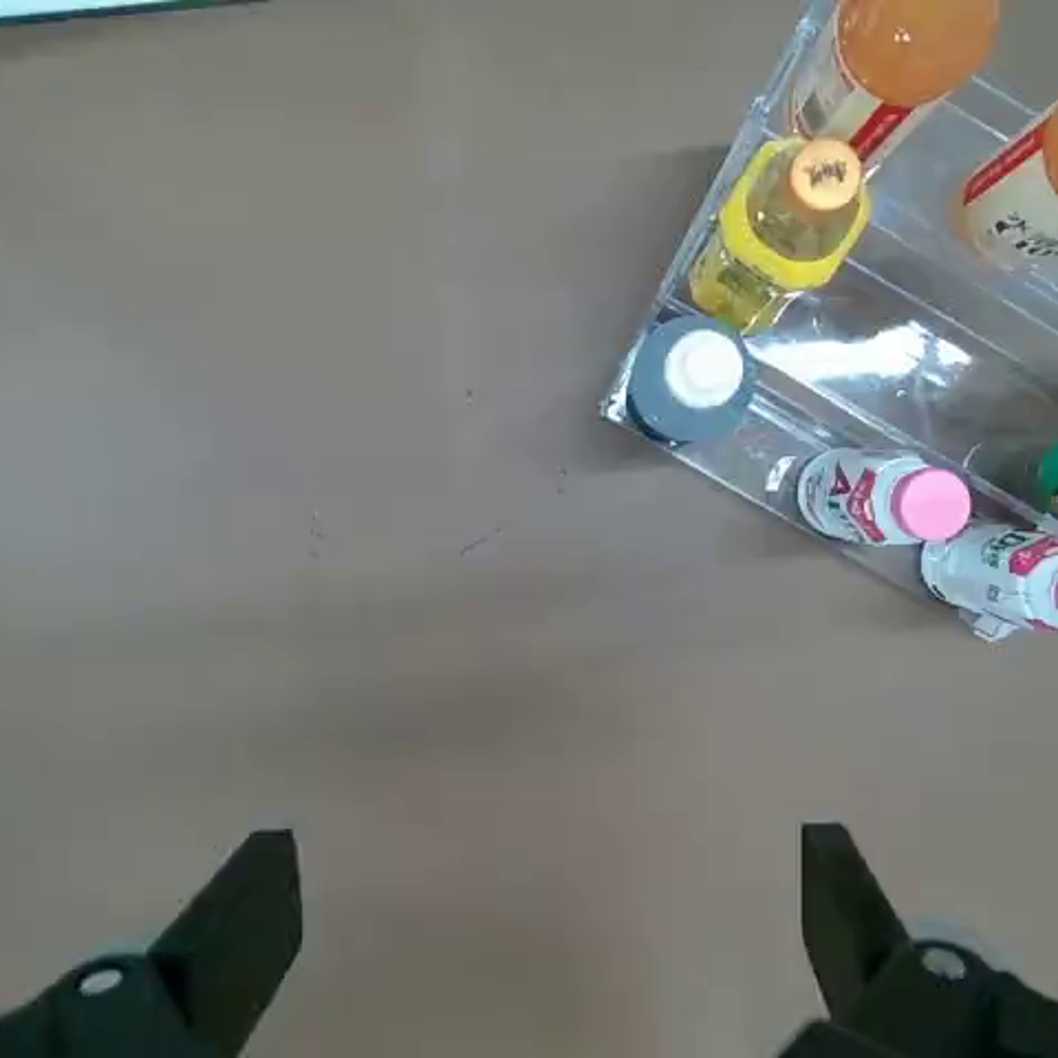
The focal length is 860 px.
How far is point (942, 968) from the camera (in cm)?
9.4
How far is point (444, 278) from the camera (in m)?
0.643
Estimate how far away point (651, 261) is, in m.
0.642
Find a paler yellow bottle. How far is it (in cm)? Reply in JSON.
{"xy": [794, 214], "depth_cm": 35.1}
